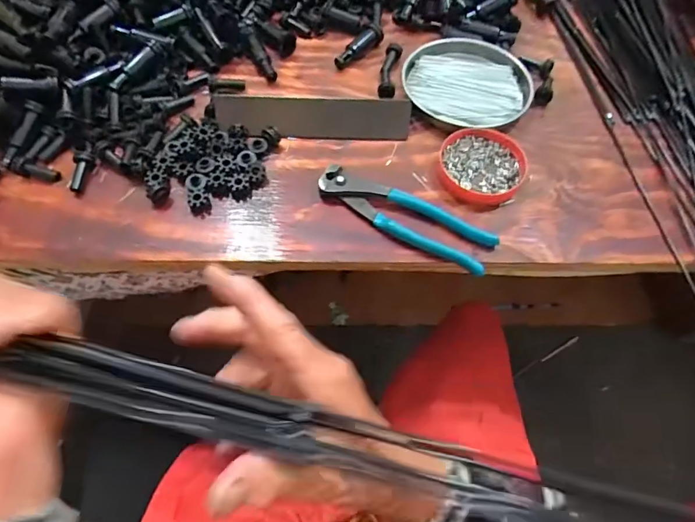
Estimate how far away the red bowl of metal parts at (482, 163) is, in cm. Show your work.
Opposite edges: (436, 167), (527, 167)
True span across the line of sight ≈ 8.7 cm
Span in pixels = 527 - 436 = 91 px
Focal length ≈ 460 px
Depth = focal length × true span / span in pixels = 460 × 8.7 / 91 = 44.0 cm
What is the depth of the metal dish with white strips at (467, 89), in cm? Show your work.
Opposite edges: (401, 85), (534, 86)
True span across the line of sight ≈ 14.2 cm
Span in pixels = √((534 - 401)² + (86 - 85)²) = 133 px
Depth = focal length × true span / span in pixels = 460 × 14.2 / 133 = 49.1 cm
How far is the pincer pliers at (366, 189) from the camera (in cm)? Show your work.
Opposite edges: (325, 169), (493, 248)
True span across the line of sight ≈ 16.6 cm
Span in pixels = √((493 - 325)² + (248 - 169)²) = 186 px
Depth = focal length × true span / span in pixels = 460 × 16.6 / 186 = 41.1 cm
